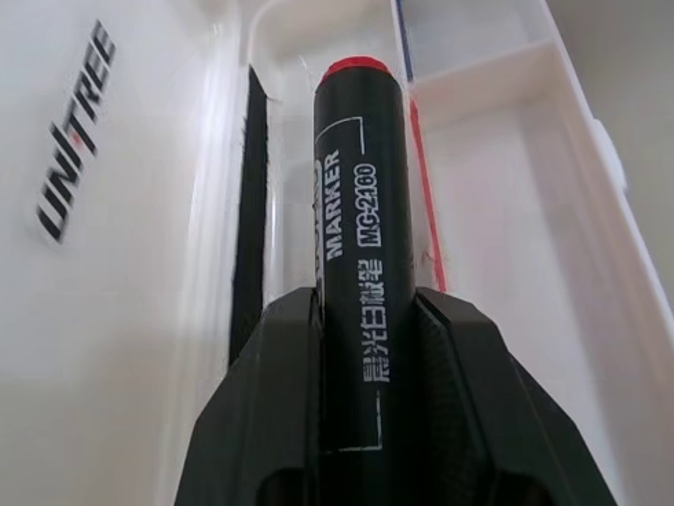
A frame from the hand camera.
Which is closer to the camera if you compare the point at (237, 381) and the point at (589, 200)?
Answer: the point at (237, 381)
The point at (189, 223) is further than the red marker @ (361, 297) by how much?
Answer: 0.065 m
How far from the point at (366, 22) is the red marker @ (361, 297)?
Answer: 0.150 m
Is the point at (366, 22) nearer to the camera than the point at (561, 195), or the other way round?
Answer: the point at (561, 195)
Let me know whether the point at (636, 407) is farther from the camera than 0.052 m.
Answer: yes
distance camera the point at (614, 277)
Answer: 0.126 m
